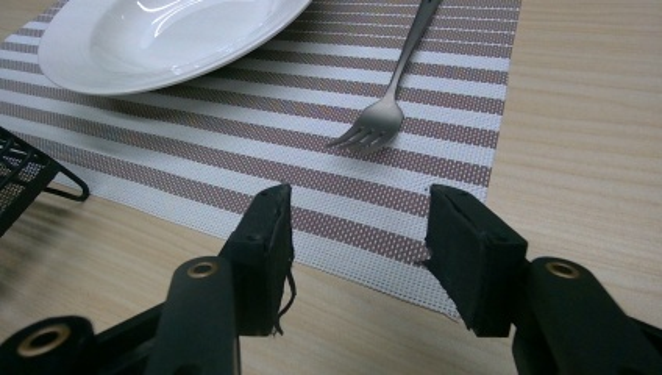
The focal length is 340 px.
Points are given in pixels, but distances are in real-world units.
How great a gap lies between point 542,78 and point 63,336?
0.219 meters

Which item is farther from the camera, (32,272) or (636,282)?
(32,272)

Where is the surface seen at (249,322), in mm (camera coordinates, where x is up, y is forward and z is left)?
(-30, 75, 18)

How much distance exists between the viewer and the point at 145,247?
16.8 centimetres

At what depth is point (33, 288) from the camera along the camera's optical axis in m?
0.167

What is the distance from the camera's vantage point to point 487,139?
0.167 m

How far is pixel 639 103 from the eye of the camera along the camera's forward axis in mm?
163

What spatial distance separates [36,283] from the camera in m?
0.169

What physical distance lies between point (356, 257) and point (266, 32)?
0.134 meters

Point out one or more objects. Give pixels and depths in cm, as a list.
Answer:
- fork (375, 124): 18.0 cm

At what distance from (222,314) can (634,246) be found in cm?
15.3

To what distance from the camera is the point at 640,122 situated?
15.7 centimetres

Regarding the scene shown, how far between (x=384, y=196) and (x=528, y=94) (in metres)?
0.097

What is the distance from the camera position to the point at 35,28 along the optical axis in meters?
0.336

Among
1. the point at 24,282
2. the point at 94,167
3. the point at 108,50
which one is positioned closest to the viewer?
the point at 24,282

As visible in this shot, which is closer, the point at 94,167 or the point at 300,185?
the point at 300,185

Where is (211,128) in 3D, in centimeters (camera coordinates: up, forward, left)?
(3.6, 20.7, 7.3)

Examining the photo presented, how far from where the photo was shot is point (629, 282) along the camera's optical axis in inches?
4.83
